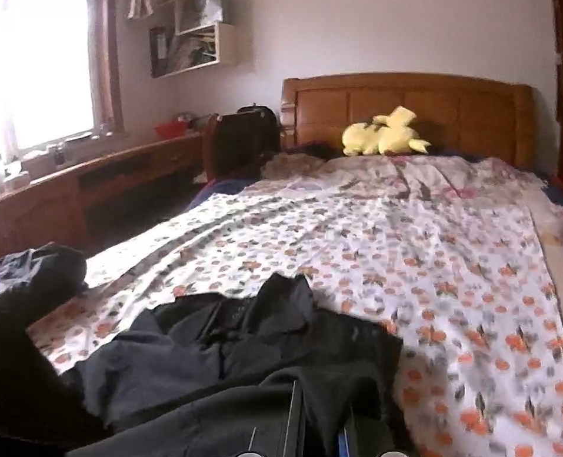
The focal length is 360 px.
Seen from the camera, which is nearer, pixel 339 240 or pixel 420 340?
pixel 420 340

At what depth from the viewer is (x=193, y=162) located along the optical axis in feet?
7.13

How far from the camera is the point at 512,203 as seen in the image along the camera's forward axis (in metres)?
1.10

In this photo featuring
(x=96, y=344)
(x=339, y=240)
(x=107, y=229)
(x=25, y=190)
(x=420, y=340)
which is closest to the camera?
(x=420, y=340)

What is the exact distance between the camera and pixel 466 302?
1.813ft

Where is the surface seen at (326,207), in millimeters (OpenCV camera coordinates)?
(146, -71, 1191)

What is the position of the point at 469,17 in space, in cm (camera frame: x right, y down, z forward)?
(102.0, -130.8, 165.5)

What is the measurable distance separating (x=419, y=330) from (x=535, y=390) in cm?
20.1

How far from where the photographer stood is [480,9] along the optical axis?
1606mm

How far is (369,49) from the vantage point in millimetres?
1973

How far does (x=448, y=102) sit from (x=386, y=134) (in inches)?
17.30

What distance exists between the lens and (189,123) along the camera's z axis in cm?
246.6

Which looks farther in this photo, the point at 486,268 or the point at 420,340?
the point at 486,268

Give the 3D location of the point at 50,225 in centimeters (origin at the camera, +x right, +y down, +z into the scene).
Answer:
(-97.4, -6.2, 130.7)

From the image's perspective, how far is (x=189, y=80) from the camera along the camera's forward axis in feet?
8.25

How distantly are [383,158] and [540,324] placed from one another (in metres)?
1.41

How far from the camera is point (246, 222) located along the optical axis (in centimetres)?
108.0

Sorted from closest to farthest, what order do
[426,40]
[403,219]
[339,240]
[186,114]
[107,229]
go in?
[339,240], [403,219], [107,229], [426,40], [186,114]

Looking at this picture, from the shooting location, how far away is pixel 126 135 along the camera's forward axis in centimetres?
215.8

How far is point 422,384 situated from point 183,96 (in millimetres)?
2665

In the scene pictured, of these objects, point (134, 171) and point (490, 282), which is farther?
point (134, 171)

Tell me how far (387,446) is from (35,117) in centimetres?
226.2

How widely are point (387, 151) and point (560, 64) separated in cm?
104.2
